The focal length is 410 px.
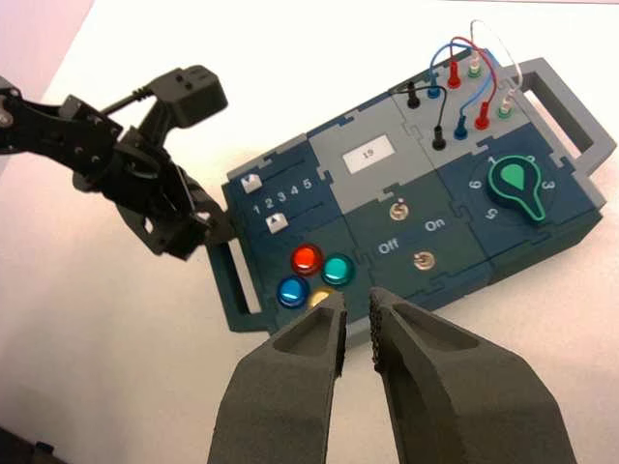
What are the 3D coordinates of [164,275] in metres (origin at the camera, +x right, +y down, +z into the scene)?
(-0.189, 0.057, 0.553)

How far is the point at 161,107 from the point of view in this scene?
0.33 m

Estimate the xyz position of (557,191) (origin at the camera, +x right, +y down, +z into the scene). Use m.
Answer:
(0.215, -0.035, 0.342)

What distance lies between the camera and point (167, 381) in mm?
502

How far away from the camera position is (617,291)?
378 millimetres

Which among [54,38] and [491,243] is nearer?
[491,243]

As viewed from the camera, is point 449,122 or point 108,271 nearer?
point 449,122

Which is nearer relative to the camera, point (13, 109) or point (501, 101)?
point (13, 109)

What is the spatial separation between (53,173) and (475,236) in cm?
65.9

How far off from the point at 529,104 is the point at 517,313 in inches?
8.06

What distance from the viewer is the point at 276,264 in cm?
41.3

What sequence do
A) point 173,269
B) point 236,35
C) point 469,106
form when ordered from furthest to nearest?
point 236,35 → point 173,269 → point 469,106

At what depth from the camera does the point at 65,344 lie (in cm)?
57.0

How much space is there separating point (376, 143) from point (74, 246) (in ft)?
1.55

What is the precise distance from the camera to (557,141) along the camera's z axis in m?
0.36

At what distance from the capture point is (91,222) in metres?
0.63

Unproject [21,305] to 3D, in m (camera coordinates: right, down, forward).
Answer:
(-0.416, 0.108, 0.618)

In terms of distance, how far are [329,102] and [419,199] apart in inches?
9.47

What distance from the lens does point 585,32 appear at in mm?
472

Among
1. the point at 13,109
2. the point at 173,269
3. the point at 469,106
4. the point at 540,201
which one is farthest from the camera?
the point at 173,269

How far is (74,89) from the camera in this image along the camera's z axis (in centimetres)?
74.2

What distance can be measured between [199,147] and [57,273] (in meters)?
0.28

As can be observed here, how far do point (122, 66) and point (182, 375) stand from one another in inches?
21.04
